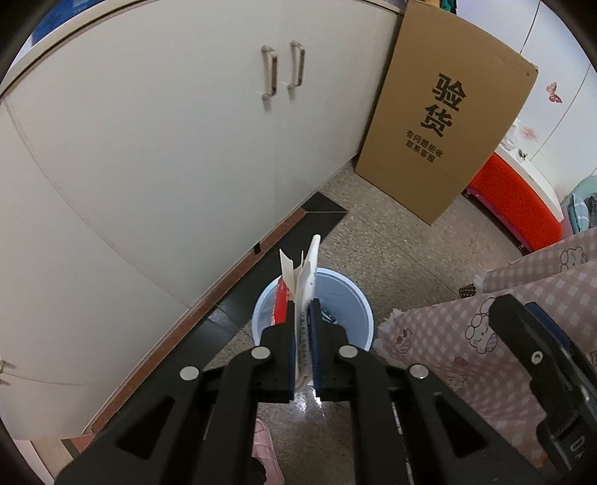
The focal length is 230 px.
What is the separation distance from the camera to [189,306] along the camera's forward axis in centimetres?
58.2

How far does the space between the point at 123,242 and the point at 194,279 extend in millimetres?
264

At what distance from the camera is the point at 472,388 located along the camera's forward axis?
0.230 metres

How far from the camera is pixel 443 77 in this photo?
0.436m

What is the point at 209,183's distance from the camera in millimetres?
373

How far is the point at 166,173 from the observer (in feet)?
0.911

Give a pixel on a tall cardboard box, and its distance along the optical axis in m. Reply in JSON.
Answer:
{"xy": [444, 123], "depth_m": 0.555}

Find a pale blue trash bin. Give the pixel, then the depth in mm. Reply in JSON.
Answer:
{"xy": [347, 299], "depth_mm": 507}

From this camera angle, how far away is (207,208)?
1.345ft

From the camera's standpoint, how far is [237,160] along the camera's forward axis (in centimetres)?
39.1

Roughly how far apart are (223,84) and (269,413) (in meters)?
0.761

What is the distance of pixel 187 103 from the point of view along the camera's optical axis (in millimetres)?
227

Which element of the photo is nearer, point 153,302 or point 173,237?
point 173,237

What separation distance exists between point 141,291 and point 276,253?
18.78 inches

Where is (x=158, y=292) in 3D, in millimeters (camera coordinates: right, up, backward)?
(-309, -93, -425)

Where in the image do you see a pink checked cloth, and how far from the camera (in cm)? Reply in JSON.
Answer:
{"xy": [485, 336], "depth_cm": 21.5}

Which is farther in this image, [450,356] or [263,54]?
[450,356]

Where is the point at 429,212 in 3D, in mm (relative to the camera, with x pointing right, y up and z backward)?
(548, 155, -855)

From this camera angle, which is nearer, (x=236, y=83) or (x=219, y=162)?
(x=236, y=83)

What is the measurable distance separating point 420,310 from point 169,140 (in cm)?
51.2
